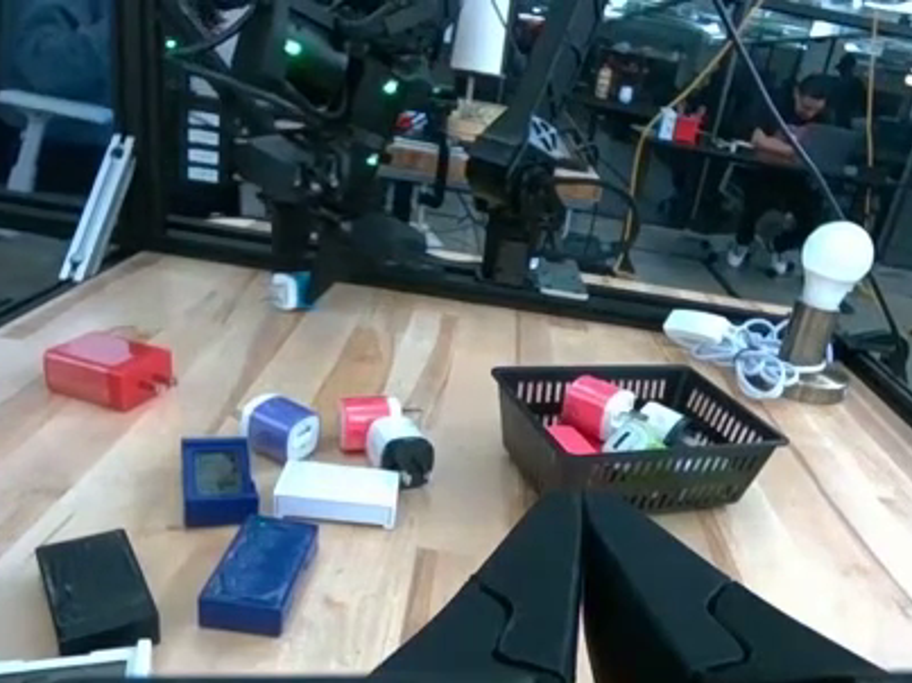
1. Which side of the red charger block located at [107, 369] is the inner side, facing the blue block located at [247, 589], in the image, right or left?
right
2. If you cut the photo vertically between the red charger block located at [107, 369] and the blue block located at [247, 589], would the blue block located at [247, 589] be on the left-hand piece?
no
